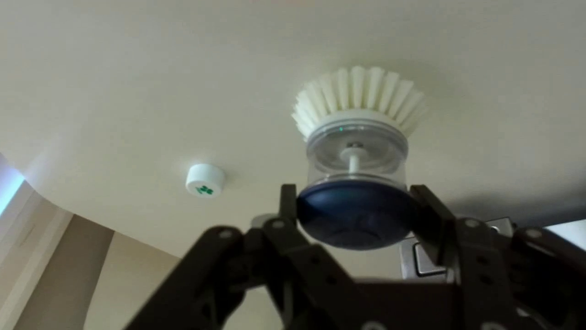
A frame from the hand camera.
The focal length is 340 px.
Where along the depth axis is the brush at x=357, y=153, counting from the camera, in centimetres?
16cm
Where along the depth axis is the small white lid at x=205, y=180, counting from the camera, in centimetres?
27cm
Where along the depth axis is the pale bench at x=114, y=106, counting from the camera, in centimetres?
22cm
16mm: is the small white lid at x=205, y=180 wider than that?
yes
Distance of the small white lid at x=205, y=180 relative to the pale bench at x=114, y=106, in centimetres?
8cm
